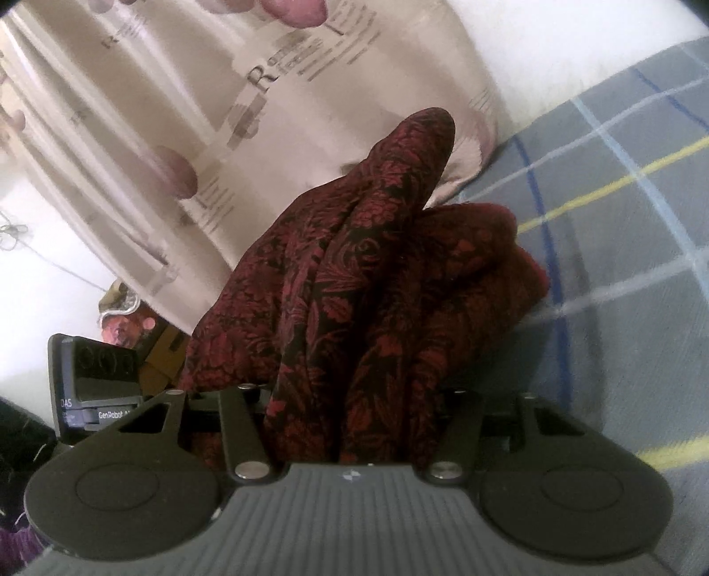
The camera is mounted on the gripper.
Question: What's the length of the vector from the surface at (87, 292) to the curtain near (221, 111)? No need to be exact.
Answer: 156 centimetres

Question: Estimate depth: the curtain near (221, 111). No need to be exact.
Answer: 53 centimetres

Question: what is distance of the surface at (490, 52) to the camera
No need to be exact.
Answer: 32 centimetres

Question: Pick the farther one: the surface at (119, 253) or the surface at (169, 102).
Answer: The surface at (119, 253)

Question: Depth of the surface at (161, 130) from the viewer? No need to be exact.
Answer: 51 centimetres

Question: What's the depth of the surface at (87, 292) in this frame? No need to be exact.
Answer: 142 centimetres

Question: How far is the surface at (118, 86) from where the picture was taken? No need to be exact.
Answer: 44 centimetres

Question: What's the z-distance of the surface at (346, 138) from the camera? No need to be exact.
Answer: 43 centimetres

